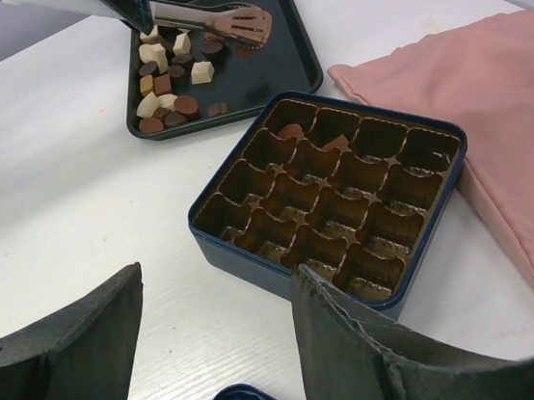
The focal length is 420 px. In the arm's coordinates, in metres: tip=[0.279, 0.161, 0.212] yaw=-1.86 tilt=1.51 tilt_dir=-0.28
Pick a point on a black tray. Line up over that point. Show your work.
Black tray: at (282, 68)
Going straight down, the gripper lands at: (276, 399)
Gap right in the picture ~ 0.040 m
Gap up in the picture ~ 0.396 m
Picture right, in the arm's axes = (cos(yaw), sin(yaw)) = (cos(-1.86), sin(-1.86)) = (-0.285, -0.958)
Picture up, in the arm's axes = (-sin(yaw), cos(yaw)) = (0.958, -0.285)
Move = gap right * picture right + gap up * picture up = 0.040 * (-0.285, -0.958) + 0.396 * (0.958, -0.285) = (0.368, -0.151) m
New position = tip + move = (0.279, 0.161) + (0.368, -0.151) = (0.647, 0.010) m
Distance to move = sqrt(0.368**2 + (-0.151)**2) = 0.398 m
Lined up before moving (within 0.02 m)? 0.398 >= 0.02, so no
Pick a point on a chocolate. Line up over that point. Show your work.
Chocolate: at (151, 126)
Going straight down, the gripper lands at: (276, 399)
Gap right in the picture ~ -0.124 m
Gap up in the picture ~ 0.315 m
Picture right, in the arm's axes = (cos(yaw), sin(yaw)) = (cos(-1.86), sin(-1.86)) = (-0.285, -0.958)
Picture up, in the arm's axes = (-sin(yaw), cos(yaw)) = (0.958, -0.285)
Move = gap right * picture right + gap up * picture up = -0.124 * (-0.285, -0.958) + 0.315 * (0.958, -0.285) = (0.337, 0.029) m
New position = tip + move = (0.279, 0.161) + (0.337, 0.029) = (0.616, 0.190) m
Distance to move = sqrt(0.337**2 + 0.029**2) = 0.338 m
Lined up before moving (within 0.02 m)? 0.338 >= 0.02, so no
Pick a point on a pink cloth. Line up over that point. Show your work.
Pink cloth: at (520, 76)
Going straight down, the gripper lands at: (276, 399)
Gap right in the picture ~ 0.253 m
Gap up in the picture ~ 0.262 m
Picture right, in the arm's axes = (cos(yaw), sin(yaw)) = (cos(-1.86), sin(-1.86)) = (-0.285, -0.958)
Picture up, in the arm's axes = (-sin(yaw), cos(yaw)) = (0.958, -0.285)
Move = gap right * picture right + gap up * picture up = 0.253 * (-0.285, -0.958) + 0.262 * (0.958, -0.285) = (0.179, -0.317) m
New position = tip + move = (0.279, 0.161) + (0.179, -0.317) = (0.458, -0.156) m
Distance to move = sqrt(0.179**2 + (-0.317)**2) = 0.364 m
Lined up before moving (within 0.02 m)? 0.364 >= 0.02, so no
